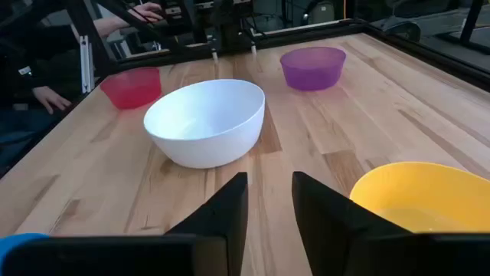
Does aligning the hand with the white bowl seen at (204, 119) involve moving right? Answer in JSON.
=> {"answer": false}
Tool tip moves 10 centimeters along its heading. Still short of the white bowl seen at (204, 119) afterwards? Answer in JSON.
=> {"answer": true}
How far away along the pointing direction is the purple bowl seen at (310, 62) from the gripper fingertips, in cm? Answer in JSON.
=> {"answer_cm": 41.0}
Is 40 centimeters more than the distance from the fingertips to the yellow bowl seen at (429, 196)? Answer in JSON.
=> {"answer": true}
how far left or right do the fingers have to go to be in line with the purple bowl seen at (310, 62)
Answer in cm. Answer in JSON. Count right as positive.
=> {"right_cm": 10.6}
